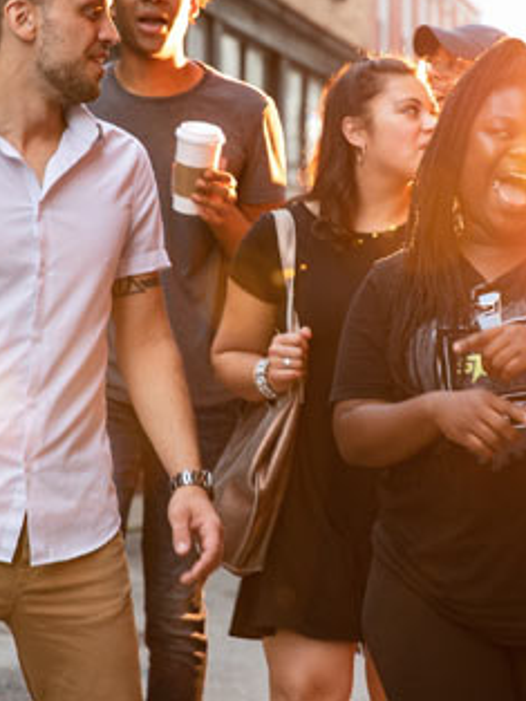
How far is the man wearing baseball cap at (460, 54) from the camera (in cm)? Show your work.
Opposite edges: (412, 36), (506, 36)
Actual span ≈ 27.4 cm
Apparent span = 506 − 412 = 94 px
Focal length ≈ 1860 px
Depth = focal length × actual span / apparent span = 1860 × 27.4 / 94 = 542.2 cm
